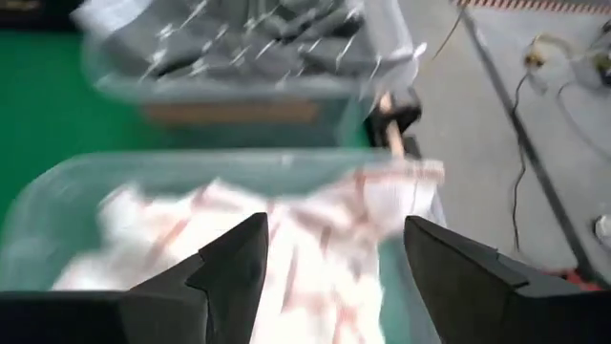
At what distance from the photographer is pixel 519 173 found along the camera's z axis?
152.5cm

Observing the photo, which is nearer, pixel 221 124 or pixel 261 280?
pixel 261 280

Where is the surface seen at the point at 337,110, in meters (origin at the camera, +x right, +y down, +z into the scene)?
(0.026, -0.060, 0.297)

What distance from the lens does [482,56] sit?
1836 mm

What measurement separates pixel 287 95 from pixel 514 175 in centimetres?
163.9

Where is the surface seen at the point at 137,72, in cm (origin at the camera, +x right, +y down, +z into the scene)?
(-12.2, -7.1, 21.6)

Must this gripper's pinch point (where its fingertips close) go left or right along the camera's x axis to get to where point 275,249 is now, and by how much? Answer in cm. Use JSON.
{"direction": "left", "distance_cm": 3.5}

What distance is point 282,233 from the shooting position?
225mm

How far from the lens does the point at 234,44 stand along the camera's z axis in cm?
23.4

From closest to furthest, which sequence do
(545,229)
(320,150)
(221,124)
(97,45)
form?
(97,45) → (221,124) → (320,150) → (545,229)

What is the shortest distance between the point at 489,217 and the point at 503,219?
0.074m

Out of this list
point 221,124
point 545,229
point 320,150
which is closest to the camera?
point 221,124

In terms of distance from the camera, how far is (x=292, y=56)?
9.41 inches

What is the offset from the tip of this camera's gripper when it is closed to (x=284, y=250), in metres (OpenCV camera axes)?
(-0.029, 0.036, 0.110)

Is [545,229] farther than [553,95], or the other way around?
[553,95]

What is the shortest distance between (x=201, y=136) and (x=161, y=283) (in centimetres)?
27.1

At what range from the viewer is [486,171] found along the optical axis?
58.71 inches

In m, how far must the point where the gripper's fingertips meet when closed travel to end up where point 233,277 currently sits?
0.049

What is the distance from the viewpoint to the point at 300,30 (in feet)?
0.838

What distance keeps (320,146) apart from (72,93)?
0.295 meters

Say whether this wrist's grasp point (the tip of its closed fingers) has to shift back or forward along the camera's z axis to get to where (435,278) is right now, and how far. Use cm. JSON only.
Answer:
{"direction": "back", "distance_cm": 2.5}

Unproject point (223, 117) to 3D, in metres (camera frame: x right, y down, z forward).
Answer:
(-0.079, -0.051, 0.281)

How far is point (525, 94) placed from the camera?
1.772 m

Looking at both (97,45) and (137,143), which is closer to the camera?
(97,45)

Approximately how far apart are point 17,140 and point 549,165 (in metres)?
1.992

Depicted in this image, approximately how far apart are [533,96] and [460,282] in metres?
2.169

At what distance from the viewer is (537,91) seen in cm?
180.3
